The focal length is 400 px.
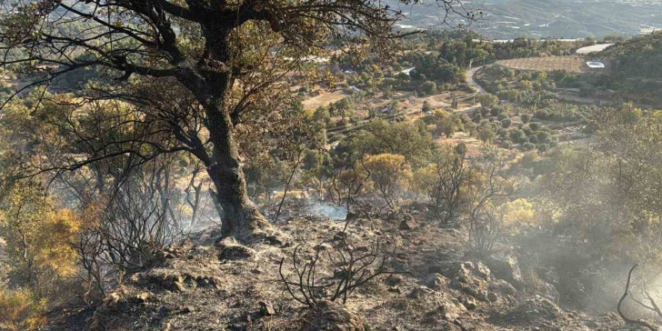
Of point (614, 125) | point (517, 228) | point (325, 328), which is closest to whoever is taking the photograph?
point (325, 328)

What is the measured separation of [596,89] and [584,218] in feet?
204

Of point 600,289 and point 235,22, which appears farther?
point 600,289

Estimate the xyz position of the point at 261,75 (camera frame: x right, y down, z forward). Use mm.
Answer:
(-1455, -1874, 8404)

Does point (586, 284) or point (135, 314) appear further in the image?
point (586, 284)

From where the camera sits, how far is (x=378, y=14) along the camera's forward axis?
18.6ft

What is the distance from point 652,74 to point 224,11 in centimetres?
8057

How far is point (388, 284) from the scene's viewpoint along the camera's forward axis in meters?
6.03

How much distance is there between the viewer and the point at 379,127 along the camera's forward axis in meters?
28.3

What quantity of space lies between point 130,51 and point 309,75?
3.83 meters

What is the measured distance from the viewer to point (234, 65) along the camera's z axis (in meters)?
6.75

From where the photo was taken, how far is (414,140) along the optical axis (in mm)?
27299

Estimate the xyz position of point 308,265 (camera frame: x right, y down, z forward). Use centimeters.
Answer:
(-36, 164, 649)

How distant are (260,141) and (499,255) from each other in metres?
6.18

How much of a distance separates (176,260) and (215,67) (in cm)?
297

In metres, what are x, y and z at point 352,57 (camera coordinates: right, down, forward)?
(0.38, -1.90, 7.07)

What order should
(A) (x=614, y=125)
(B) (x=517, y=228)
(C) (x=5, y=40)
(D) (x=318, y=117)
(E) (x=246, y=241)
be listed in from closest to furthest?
(C) (x=5, y=40)
(E) (x=246, y=241)
(B) (x=517, y=228)
(A) (x=614, y=125)
(D) (x=318, y=117)

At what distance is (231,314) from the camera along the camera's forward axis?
15.5ft

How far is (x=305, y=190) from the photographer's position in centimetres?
2590

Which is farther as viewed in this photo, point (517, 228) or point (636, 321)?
point (517, 228)

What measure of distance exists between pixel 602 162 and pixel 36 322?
18.0 meters

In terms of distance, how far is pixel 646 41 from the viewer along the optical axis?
74353 mm

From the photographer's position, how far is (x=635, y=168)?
42.7 feet
